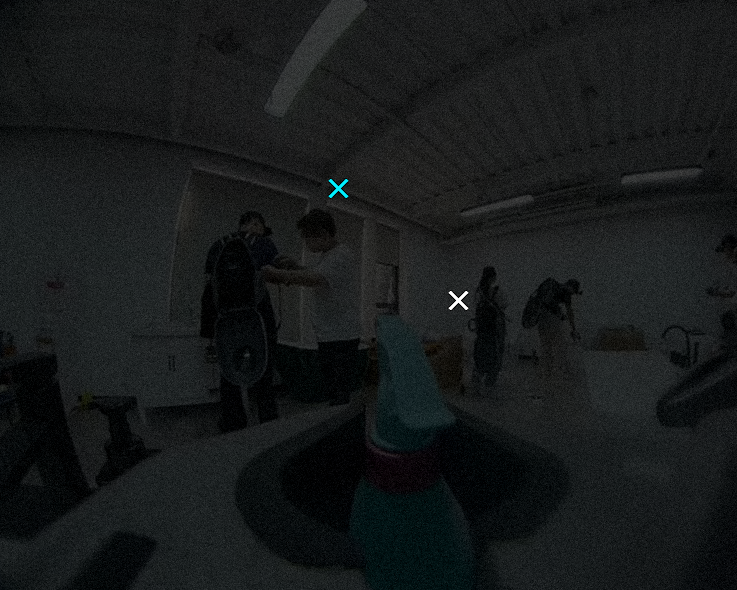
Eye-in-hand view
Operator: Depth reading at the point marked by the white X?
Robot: 4.63m.
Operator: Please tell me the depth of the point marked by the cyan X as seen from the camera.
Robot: 3.10m.
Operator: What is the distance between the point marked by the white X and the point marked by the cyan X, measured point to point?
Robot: 3.34m.
